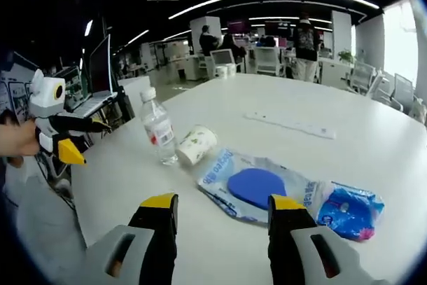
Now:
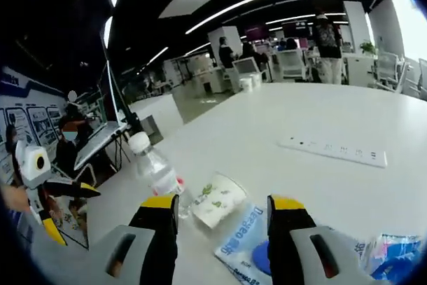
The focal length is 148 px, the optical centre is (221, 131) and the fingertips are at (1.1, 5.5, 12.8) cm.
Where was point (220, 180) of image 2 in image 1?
[199, 128]
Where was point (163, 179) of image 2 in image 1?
[161, 124]
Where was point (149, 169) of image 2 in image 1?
[151, 114]
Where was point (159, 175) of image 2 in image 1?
[159, 120]
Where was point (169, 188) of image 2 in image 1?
[165, 132]
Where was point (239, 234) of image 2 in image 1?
[215, 169]
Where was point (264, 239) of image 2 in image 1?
[235, 172]
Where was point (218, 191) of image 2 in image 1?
[198, 135]
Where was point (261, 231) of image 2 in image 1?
[232, 168]
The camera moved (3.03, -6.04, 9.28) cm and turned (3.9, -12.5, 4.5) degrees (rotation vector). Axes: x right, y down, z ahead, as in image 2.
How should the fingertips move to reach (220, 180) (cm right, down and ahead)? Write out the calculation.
Match in image 1: (199, 128)
Lens distortion: small
With the camera's turn undone = (199, 128) rotated by (-3.9, 12.5, -4.5) degrees = (232, 139)
Disparity in y = 139 - 180 = -41 px
Pixels from centre = 139 - 131 = 8 px
Depth = (focal length · move down - pixels from centre · move ahead) / disparity = (148 · (-6.04) - 8 · 9.28) / (-41) = (-893.92 - 74.24) / (-41) = -968.16 / (-41) = 23.6 cm
Right of the camera ≈ -0.2 cm
Down from the camera ≈ 8.2 cm
Offset = (right, down, depth) - fingertips = (-0.2, 8.2, 23.6) - (1.1, 5.5, 12.8) = (-1.3, 2.7, 10.8) cm
Between the fingers? no
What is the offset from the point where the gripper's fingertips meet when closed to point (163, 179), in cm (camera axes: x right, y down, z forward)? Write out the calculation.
Match in image 1: (161, 124)
Lens distortion: too large to triangulate
Depth by eye ≈ 19.8 cm
Right of the camera ≈ -8.5 cm
Down from the camera ≈ 7.1 cm
Offset = (right, down, depth) - fingertips = (-8.5, 7.1, 19.8) - (1.1, 5.5, 12.8) = (-9.6, 1.6, 7.0) cm
Between the fingers? no
